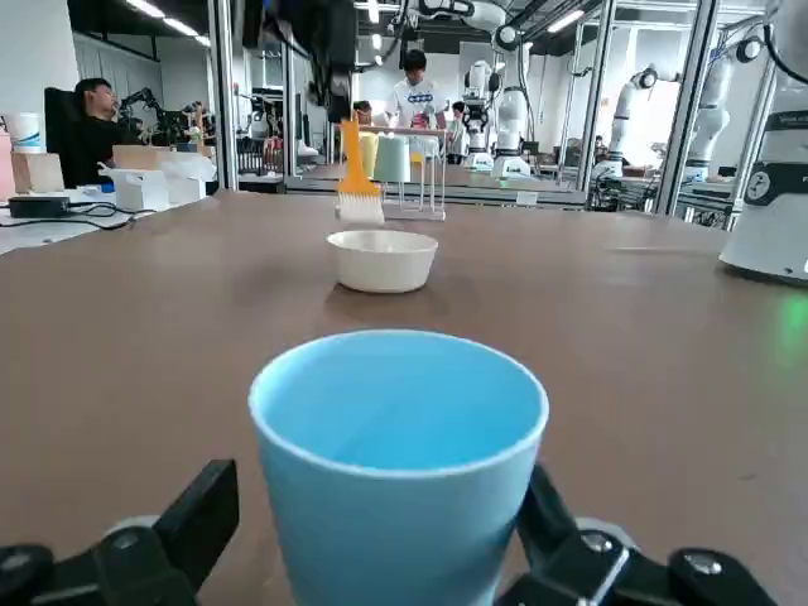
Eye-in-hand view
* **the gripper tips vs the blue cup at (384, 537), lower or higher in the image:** higher
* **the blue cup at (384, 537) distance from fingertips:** 2.1in
